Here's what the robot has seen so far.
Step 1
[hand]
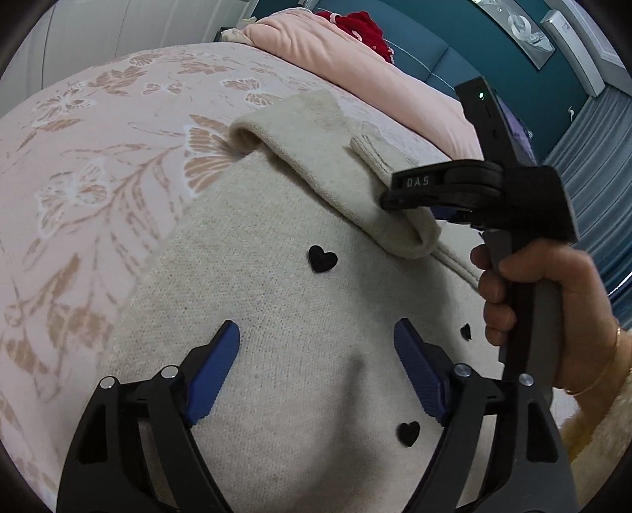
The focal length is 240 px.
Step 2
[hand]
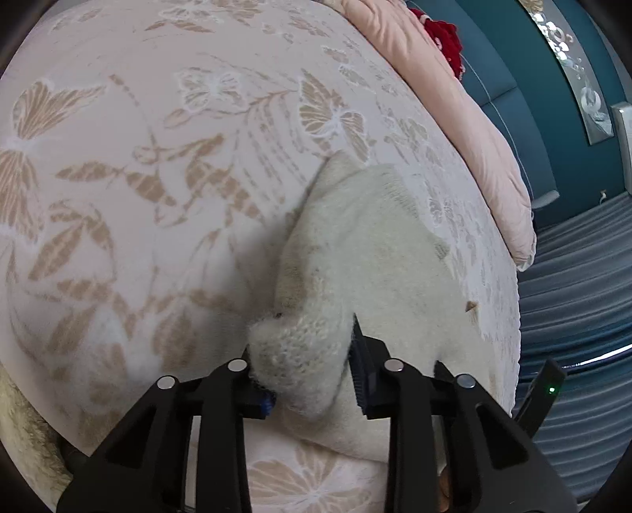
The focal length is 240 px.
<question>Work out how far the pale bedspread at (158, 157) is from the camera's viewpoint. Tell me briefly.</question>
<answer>The pale bedspread at (158, 157) sits about 0.118 m away.</answer>
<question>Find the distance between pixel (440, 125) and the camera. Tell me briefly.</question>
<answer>The depth is 0.730 m.</answer>
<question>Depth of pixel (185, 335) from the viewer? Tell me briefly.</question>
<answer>Approximately 0.108 m.</answer>
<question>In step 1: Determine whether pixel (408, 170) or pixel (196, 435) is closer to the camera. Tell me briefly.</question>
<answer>Pixel (196, 435), I think.</answer>
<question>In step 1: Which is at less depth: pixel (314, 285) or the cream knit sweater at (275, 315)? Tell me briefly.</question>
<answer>the cream knit sweater at (275, 315)</answer>
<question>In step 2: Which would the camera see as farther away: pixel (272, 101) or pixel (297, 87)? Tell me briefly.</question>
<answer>Pixel (297, 87), it's more distant.</answer>
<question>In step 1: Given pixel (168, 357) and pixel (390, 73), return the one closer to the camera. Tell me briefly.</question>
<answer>Pretty sure it's pixel (168, 357).</answer>
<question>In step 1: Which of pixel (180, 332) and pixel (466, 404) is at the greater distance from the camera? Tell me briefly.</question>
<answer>That would be pixel (180, 332).</answer>
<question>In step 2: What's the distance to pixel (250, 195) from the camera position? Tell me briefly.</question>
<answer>0.157 m from the camera.</answer>
